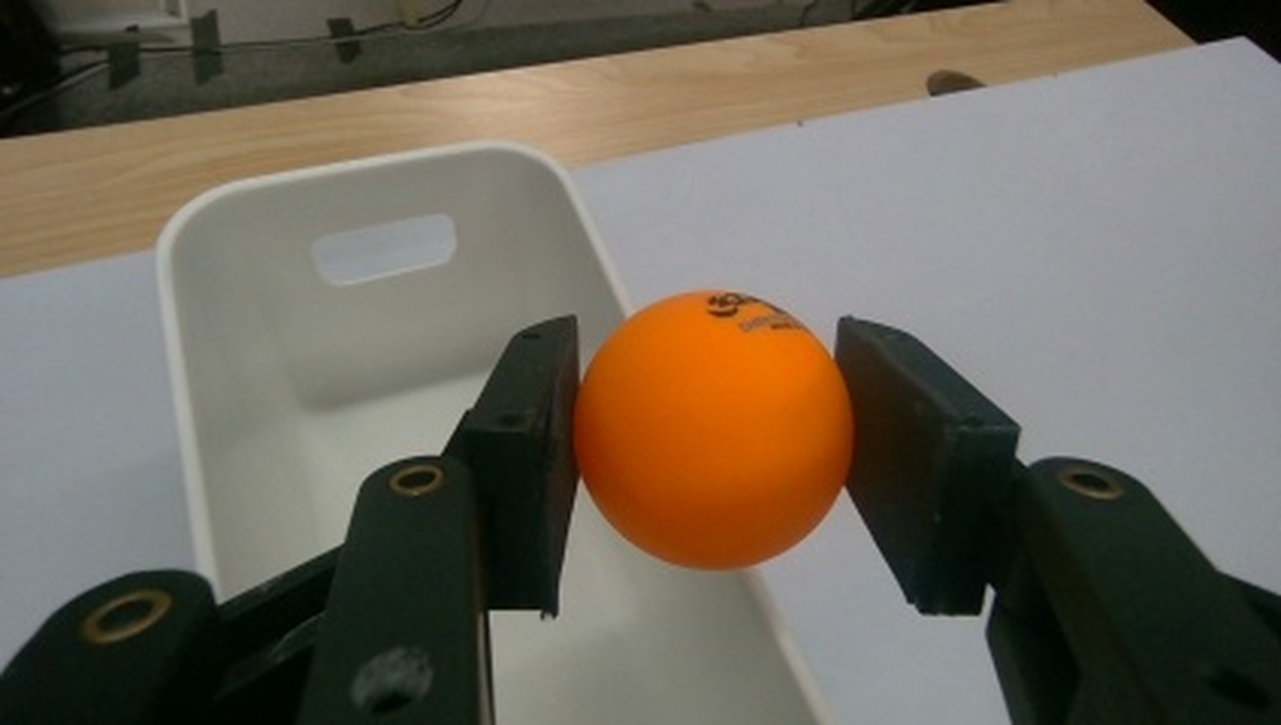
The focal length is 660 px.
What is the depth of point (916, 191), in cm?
34.2
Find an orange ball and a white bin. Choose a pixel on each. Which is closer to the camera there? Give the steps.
Orange ball: pixel (714, 415), depth ≈ 8.2 cm
White bin: pixel (330, 367), depth ≈ 21.7 cm
Comparison: 8.2 < 21.7
Answer: orange ball
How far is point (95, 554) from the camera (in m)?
0.204
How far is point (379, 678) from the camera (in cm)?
4.7
